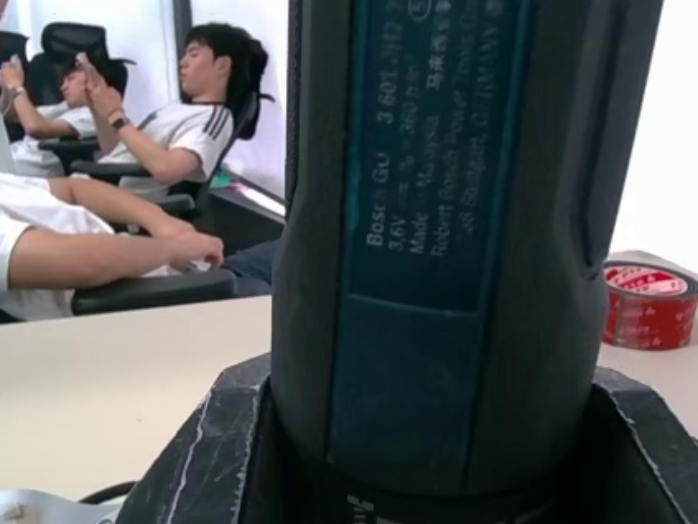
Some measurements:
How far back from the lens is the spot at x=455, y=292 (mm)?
Depth: 58 mm.
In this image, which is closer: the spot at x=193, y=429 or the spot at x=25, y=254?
The spot at x=193, y=429, by the look of it.
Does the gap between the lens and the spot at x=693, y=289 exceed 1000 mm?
no
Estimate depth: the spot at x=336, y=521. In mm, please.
Estimated at 70 mm.
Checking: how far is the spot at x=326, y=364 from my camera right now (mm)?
It's about 64 mm away.
